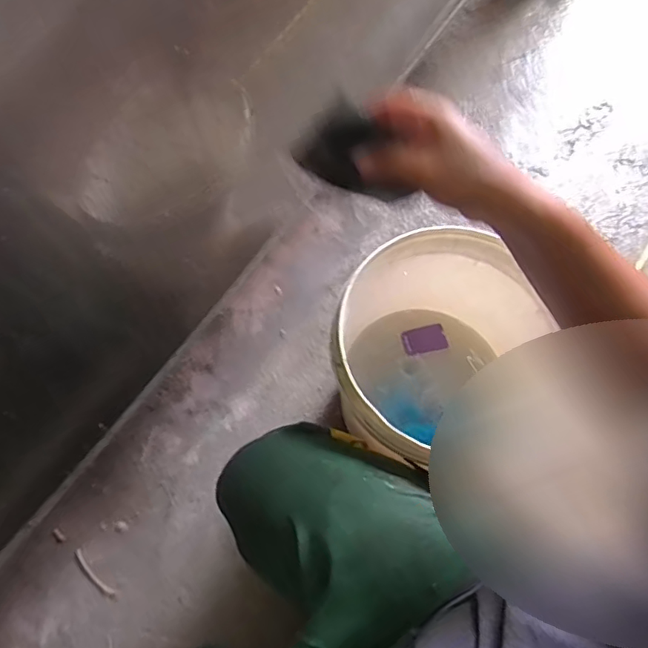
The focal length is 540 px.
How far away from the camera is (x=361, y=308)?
2.572ft

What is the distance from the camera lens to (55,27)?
11.69 inches

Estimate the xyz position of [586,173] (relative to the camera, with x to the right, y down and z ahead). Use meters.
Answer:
(0.574, -0.331, 1.191)

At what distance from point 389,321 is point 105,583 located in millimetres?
652

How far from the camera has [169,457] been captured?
0.987 meters

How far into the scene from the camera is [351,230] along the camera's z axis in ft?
3.762

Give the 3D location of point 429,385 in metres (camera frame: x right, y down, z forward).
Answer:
(0.175, 0.101, 0.898)

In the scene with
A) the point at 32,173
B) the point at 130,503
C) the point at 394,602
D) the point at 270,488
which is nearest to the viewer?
the point at 32,173

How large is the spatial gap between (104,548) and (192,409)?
0.894 ft

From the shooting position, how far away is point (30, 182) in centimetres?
32.3

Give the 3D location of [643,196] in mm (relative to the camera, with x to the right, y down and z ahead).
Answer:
(684, -274, 1165)

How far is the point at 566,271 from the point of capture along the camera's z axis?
42.7 centimetres

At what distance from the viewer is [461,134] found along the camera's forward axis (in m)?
0.406

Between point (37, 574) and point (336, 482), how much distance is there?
0.627 metres

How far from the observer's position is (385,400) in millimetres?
892

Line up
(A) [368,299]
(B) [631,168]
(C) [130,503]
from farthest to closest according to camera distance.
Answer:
(B) [631,168] > (C) [130,503] > (A) [368,299]

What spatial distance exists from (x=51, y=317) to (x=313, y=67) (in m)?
0.991

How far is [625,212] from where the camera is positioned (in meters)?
1.158

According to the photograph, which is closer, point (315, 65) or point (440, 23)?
point (440, 23)

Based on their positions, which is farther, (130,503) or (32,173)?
(130,503)

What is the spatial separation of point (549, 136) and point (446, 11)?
402mm

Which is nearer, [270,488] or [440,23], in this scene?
[270,488]

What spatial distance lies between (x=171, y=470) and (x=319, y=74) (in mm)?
844
